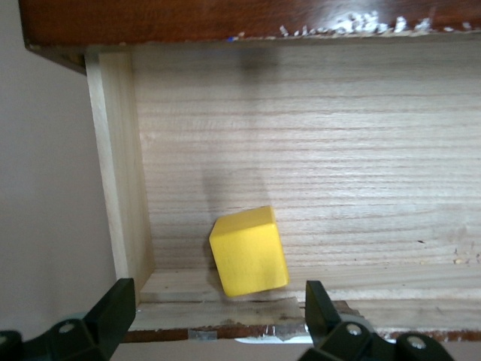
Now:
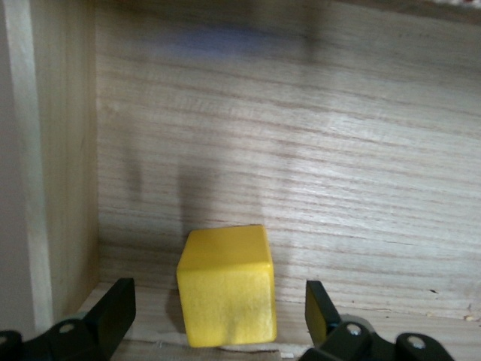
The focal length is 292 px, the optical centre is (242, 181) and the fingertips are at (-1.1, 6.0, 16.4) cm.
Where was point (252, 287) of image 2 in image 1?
[264, 244]
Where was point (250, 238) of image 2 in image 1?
[260, 213]
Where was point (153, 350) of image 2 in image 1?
[201, 305]
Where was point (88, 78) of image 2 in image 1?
[133, 119]
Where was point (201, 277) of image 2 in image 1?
[227, 240]
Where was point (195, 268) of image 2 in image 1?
[222, 233]
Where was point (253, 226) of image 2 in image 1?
[263, 207]
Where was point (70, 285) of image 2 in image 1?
[137, 265]
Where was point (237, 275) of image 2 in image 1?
[252, 235]
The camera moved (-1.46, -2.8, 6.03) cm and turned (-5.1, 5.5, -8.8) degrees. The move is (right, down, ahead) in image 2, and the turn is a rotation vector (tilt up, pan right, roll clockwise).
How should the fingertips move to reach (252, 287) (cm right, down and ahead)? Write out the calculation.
In image 1: (264, 244)
Lens distortion: small
With the camera's turn undone = (264, 244) rotated by (5.1, -5.5, 8.8) degrees = (228, 218)
Shift in y = 218 − 287 = -69 px
Pixels from centre = 218 − 181 = 37 px
Depth = (focal length × move down − pixels from centre × move ahead) ÷ shift = (292 × (-2.8) − 37 × 6.03) ÷ (-69) = (-817.6 − 223.11) ÷ (-69) = -1040.71 ÷ (-69) = 15.1 cm
Right of the camera = (x − centre x) × depth ÷ focal length = (252 − 242) × 15.1 ÷ 292 = 0.5 cm
Down from the camera = (y − centre y) × depth ÷ focal length = (287 − 181) × 15.1 ÷ 292 = 5.5 cm
From the fingertips = (right, down, depth) − fingertips = (0.5, 5.5, 15.1) − (-1.1, 6.0, 16.4) = (1.6, -0.5, -1.3) cm
Between the fingers? yes
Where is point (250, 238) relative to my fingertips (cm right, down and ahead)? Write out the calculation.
In image 1: (260, 213)
Lens distortion: small
With the camera's turn undone = (260, 213) rotated by (5.1, -5.5, 8.8) degrees = (229, 187)
Shift in y = 187 − 238 = -51 px
Pixels from centre = 187 − 181 = 6 px
Depth = (focal length × move down − pixels from centre × move ahead) ÷ shift = (292 × (-2.8) − 6 × 6.03) ÷ (-51) = (-817.6 − 36.18) ÷ (-51) = -853.78 ÷ (-51) = 16.7 cm
Right of the camera = (x − centre x) × depth ÷ focal length = (250 − 242) × 16.7 ÷ 292 = 0.5 cm
Down from the camera = (y − centre y) × depth ÷ focal length = (238 − 181) × 16.7 ÷ 292 = 3.3 cm
From the fingertips = (right, down, depth) − fingertips = (0.5, 3.3, 16.7) − (-1.1, 6.0, 16.4) = (1.6, -2.7, 0.3) cm
Between the fingers? no
